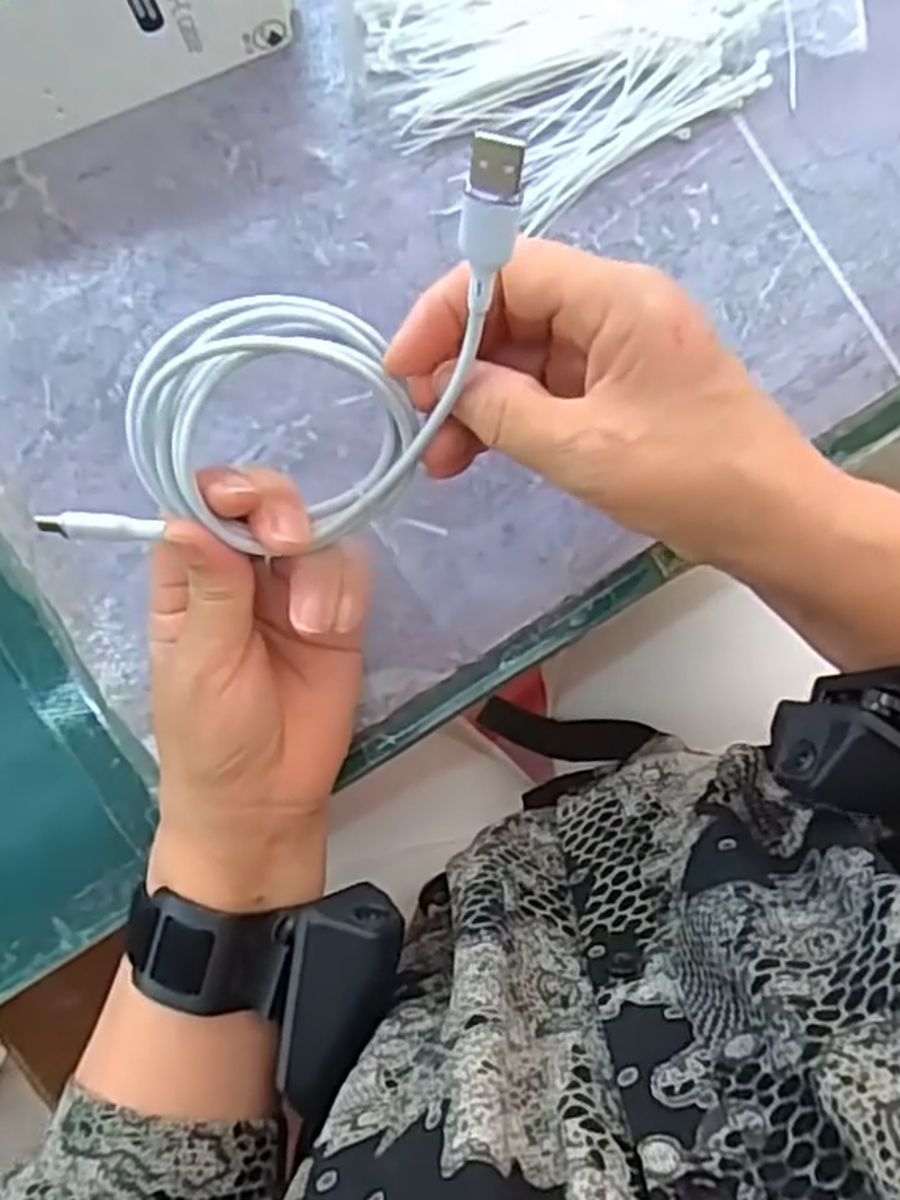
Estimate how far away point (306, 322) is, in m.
0.24
